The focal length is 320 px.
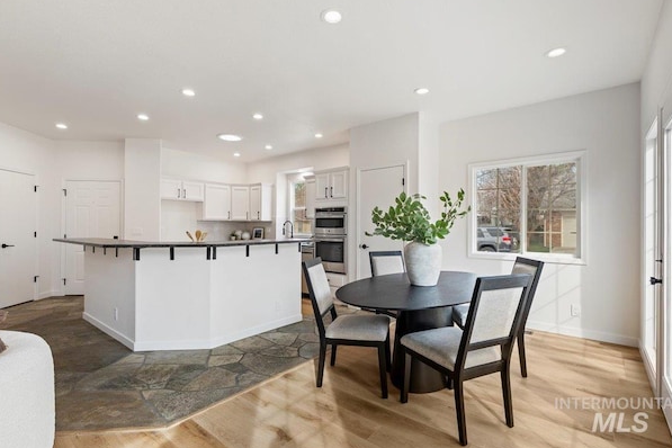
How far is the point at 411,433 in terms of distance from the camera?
190cm

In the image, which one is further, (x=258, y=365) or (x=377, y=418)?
(x=258, y=365)

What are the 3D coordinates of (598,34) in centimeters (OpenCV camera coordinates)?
(197, -143, 247)

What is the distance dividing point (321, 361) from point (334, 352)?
344 mm

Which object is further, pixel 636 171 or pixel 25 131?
pixel 25 131

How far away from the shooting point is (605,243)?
135 inches

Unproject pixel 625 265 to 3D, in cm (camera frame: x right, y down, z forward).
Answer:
(294, 42, 332)

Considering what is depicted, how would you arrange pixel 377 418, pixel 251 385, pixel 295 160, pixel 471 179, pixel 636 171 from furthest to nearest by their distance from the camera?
1. pixel 295 160
2. pixel 471 179
3. pixel 636 171
4. pixel 251 385
5. pixel 377 418

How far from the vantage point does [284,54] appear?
2.72 m

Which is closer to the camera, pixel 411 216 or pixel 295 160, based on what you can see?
pixel 411 216

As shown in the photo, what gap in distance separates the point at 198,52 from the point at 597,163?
13.2 feet

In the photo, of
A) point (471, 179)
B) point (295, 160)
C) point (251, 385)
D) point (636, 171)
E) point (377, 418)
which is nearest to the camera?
point (377, 418)

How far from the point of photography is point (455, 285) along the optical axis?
257 centimetres

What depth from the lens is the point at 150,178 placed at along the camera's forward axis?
535 centimetres

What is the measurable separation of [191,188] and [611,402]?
6.28 meters

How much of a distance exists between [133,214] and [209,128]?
199 cm

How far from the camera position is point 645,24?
2.35m

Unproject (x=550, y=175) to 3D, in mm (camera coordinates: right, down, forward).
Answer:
(2494, -569, 3793)

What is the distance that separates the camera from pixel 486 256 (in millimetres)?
4140

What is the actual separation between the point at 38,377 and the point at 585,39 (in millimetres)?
4090

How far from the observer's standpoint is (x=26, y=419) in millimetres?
1402

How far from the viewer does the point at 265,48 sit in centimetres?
264

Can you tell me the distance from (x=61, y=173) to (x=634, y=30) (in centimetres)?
757
